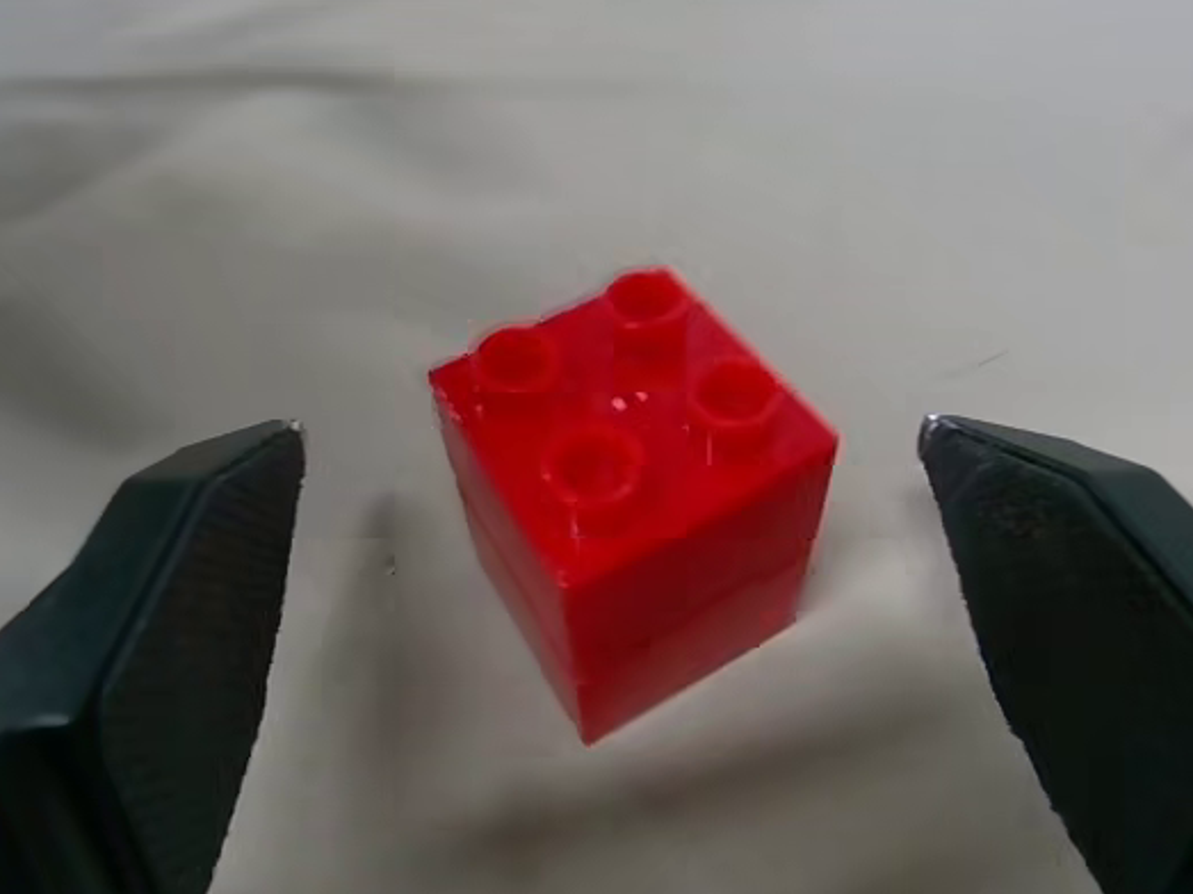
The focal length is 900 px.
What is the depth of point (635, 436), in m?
0.086
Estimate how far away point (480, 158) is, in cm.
18.1
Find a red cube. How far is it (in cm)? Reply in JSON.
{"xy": [632, 496], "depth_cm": 8.0}
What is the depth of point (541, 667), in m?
0.104
